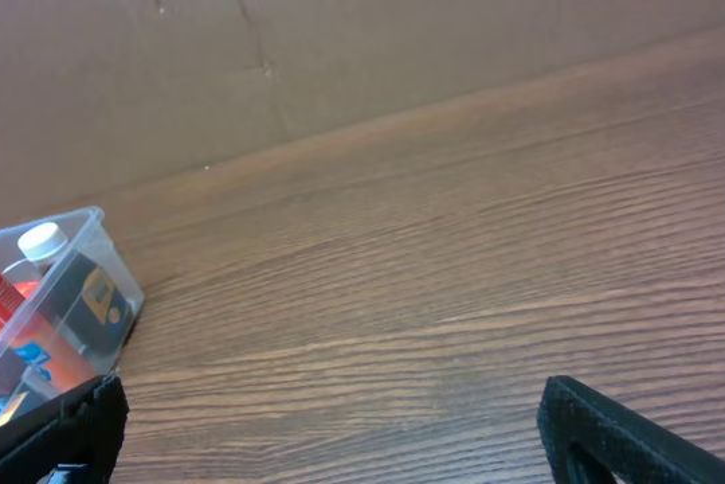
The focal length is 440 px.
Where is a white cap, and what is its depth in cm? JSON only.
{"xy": [42, 242], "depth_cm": 32.9}
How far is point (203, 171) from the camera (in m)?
0.637
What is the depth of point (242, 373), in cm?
31.9
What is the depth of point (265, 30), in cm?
54.0
